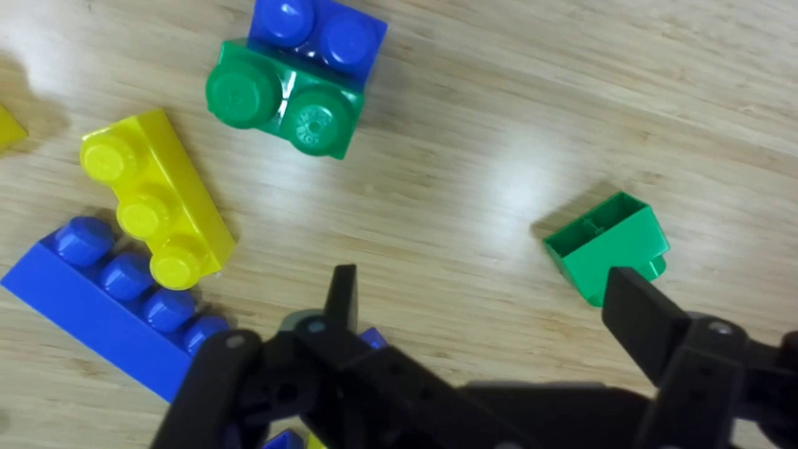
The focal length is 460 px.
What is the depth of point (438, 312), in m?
0.335
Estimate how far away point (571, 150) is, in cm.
29.9
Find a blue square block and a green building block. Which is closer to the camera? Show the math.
Blue square block: at (320, 30), depth ≈ 20.9 cm
Green building block: at (613, 237), depth ≈ 28.7 cm
Compare the depths: 20.9 < 28.7
Answer: blue square block
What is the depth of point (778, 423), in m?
0.113
